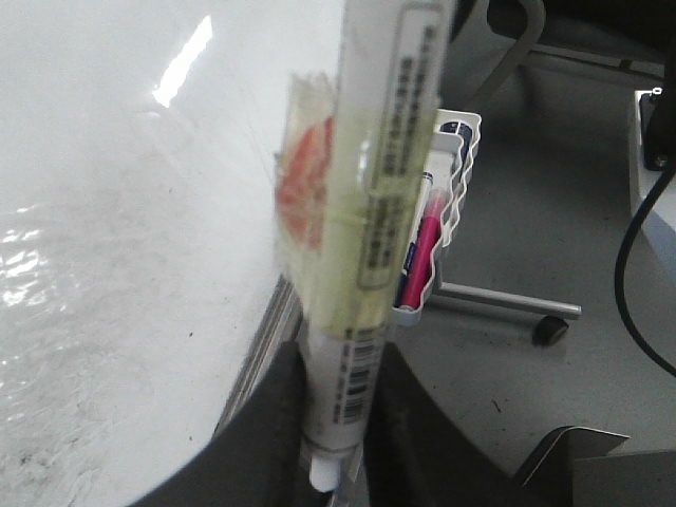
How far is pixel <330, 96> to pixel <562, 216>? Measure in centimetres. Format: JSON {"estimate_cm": 130.5}
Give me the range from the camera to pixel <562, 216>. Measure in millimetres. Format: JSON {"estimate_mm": 1277}
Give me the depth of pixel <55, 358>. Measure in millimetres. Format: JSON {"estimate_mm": 199}
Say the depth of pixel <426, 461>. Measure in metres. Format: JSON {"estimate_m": 0.071}
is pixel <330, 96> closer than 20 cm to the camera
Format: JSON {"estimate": true}
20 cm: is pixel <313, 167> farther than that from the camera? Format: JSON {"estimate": false}
